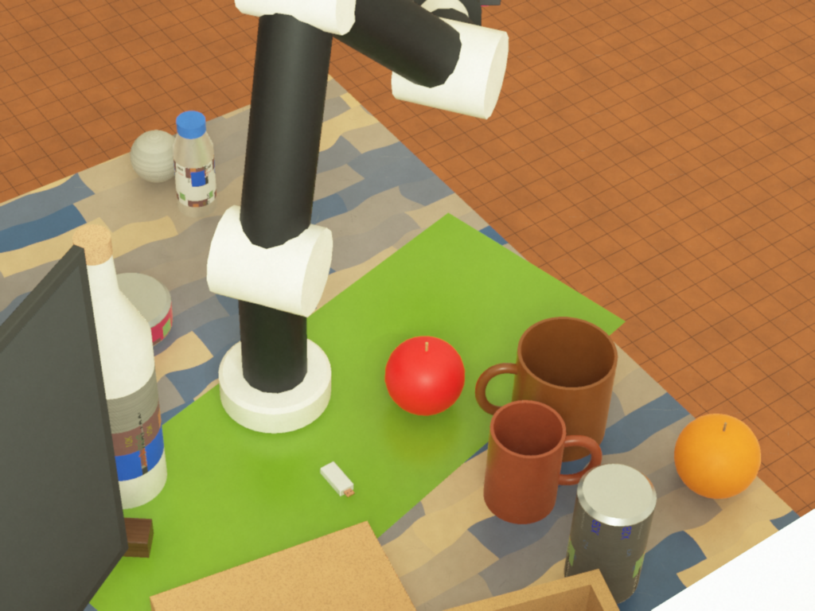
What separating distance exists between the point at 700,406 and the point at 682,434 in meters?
1.207

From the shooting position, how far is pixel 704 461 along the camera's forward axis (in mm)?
1485

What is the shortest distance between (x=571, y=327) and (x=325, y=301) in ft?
0.914

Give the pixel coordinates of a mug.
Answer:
(526, 476)

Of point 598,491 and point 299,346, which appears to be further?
point 299,346

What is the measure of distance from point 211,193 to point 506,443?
1.512 ft

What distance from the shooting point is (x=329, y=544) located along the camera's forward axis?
145.2 cm

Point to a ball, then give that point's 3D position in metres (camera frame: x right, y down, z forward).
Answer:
(154,156), at (-0.272, -0.160, 1.776)

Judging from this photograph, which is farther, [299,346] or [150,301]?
[150,301]

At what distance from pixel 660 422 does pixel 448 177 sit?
1.533 m

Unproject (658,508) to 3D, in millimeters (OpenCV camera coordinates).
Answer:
(230, 187, 1521)

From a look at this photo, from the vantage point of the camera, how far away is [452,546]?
1483 mm

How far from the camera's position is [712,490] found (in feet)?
4.906

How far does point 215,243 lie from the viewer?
1.446 m

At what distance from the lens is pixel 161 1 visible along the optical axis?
3.442 meters

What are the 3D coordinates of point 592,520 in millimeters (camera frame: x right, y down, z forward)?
(153, 178, 1367)

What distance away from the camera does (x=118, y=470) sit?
1.462 metres

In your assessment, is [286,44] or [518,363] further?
[518,363]

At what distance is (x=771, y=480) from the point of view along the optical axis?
102.11 inches
